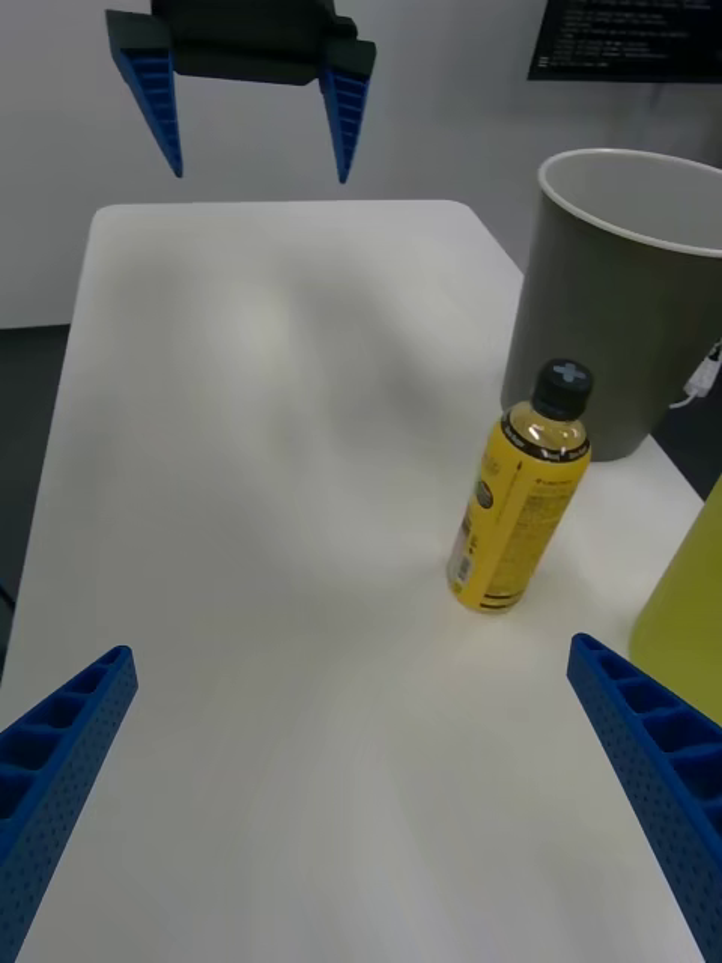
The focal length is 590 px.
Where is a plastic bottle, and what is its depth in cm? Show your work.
Pixel: (521, 513)
Edge pixels: (482, 465), (565, 506)
Size in the image = √((565 - 482)² + (506 - 465)²) = 93 px
Actual size ≈ 5.7 cm
Depth = focal length · actual size / size in the image = 590 · 5.7 / 93 = 36.2 cm
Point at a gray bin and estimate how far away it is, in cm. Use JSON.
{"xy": [634, 301], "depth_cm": 44.8}
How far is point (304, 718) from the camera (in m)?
0.393
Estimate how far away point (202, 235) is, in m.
0.859
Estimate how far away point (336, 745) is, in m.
0.383
